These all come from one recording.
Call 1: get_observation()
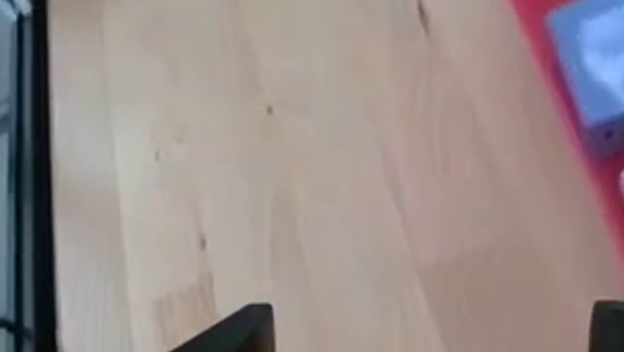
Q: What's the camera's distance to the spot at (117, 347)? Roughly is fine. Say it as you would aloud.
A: Thirteen inches
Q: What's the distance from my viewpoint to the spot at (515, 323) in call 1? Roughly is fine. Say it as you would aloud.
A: Nine inches
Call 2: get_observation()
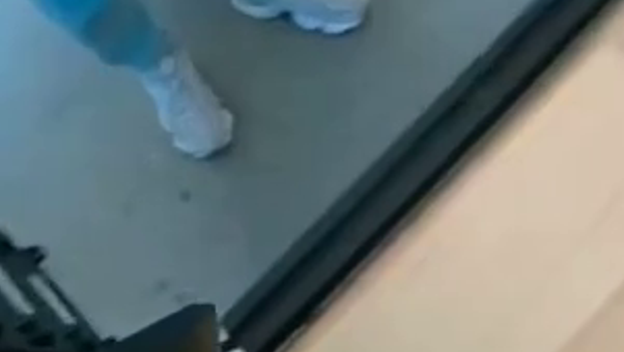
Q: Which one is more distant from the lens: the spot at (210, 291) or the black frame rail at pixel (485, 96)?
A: The spot at (210, 291)
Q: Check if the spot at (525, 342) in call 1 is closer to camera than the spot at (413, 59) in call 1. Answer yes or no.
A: Yes
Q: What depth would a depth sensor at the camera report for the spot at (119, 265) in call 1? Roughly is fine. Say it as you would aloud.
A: Fourteen inches
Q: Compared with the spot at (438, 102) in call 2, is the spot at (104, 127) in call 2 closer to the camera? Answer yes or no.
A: No
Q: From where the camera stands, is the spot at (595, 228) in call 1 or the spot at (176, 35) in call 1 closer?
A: The spot at (595, 228) in call 1
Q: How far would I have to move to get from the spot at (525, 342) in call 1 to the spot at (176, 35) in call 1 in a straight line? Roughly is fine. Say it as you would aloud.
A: Eleven inches
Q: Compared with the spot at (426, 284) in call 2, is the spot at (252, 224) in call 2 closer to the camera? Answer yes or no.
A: No
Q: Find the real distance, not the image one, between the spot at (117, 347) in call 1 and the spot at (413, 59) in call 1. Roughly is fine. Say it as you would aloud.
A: Eight inches
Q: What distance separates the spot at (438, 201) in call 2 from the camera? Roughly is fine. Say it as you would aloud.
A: Ten inches
